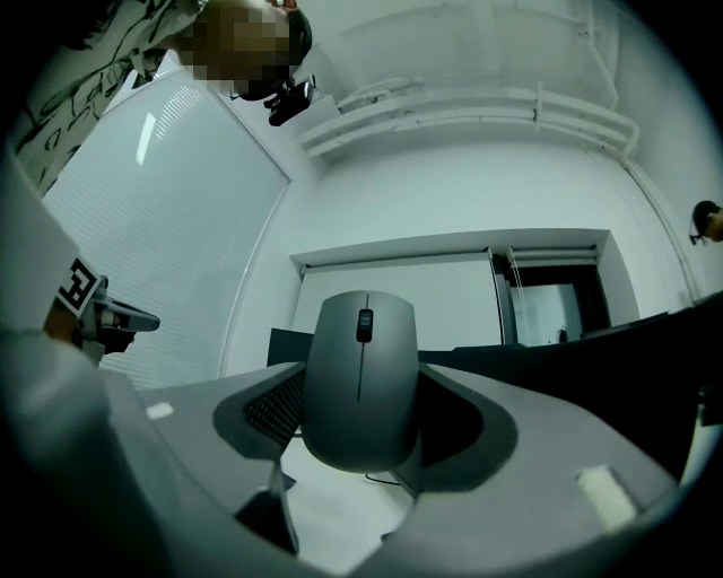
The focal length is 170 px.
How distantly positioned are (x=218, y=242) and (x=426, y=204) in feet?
3.990

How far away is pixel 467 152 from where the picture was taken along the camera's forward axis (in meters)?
1.008

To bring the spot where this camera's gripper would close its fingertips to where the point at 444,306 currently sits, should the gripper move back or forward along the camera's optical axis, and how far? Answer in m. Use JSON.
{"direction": "forward", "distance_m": 0.720}

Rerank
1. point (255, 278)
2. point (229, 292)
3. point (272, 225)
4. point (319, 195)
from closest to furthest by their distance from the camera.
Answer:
point (229, 292) < point (255, 278) < point (272, 225) < point (319, 195)

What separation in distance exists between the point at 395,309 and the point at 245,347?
1.093m

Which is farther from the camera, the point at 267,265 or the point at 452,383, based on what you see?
the point at 267,265

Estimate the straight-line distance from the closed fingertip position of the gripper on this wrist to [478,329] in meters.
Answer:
0.856

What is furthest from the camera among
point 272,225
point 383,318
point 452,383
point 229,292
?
point 272,225

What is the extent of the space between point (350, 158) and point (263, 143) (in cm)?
96.0

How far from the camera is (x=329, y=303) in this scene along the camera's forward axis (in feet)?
0.370

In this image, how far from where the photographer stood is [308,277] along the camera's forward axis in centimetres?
126.5

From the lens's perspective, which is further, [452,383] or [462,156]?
[462,156]

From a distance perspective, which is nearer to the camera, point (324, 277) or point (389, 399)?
point (389, 399)

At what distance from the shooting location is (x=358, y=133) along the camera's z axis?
1158mm

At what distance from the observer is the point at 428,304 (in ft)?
2.826

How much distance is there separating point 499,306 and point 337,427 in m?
0.960

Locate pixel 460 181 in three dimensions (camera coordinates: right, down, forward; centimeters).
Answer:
(64.3, -66.8, 91.5)

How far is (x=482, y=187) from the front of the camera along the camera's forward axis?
0.831 metres

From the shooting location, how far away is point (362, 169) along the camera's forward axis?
54.60 inches

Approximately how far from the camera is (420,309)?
0.868 meters

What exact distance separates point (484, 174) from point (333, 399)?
4.554ft

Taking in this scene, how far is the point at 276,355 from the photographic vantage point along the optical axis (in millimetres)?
703

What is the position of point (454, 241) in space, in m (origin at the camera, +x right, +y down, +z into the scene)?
(0.507, -0.234, 0.841)

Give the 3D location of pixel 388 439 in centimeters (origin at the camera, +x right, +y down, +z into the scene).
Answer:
(1.5, 8.5, 7.3)

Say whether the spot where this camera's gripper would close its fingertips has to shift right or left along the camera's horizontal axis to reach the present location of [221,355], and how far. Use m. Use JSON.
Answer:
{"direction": "left", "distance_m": 0.754}

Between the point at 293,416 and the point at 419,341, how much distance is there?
0.821 metres

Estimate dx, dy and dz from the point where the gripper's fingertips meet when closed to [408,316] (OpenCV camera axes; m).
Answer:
(0.038, -0.031, 0.003)
